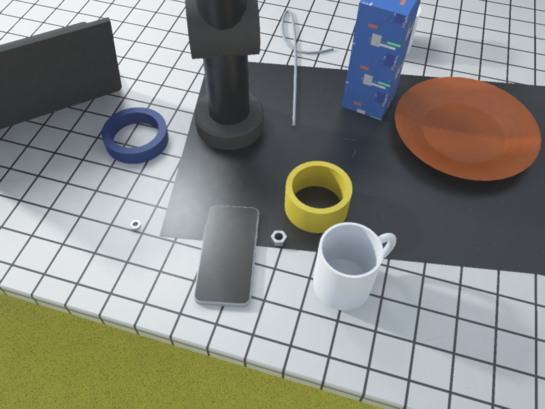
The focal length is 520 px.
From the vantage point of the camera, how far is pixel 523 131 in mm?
839

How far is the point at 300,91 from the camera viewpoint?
90.7 centimetres

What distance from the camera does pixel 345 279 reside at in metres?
0.60

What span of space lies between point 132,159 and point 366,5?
0.41m

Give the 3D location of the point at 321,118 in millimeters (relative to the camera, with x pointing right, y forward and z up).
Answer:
(82, 868, 143)

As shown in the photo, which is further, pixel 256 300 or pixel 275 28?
pixel 275 28

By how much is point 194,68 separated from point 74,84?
0.22 metres

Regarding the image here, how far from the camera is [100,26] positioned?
71.8 centimetres

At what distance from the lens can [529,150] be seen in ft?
2.66

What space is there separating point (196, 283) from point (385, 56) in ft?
1.41

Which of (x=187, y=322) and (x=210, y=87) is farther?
(x=210, y=87)

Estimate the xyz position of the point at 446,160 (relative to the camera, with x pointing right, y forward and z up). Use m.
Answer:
(0.271, 0.808, 0.068)

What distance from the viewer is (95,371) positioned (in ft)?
4.68

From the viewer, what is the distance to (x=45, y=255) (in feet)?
2.33

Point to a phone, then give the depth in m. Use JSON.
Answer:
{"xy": [227, 257], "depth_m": 0.701}

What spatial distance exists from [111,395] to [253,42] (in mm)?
1093

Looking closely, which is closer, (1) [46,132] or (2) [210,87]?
(2) [210,87]

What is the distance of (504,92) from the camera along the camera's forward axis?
88.2 centimetres
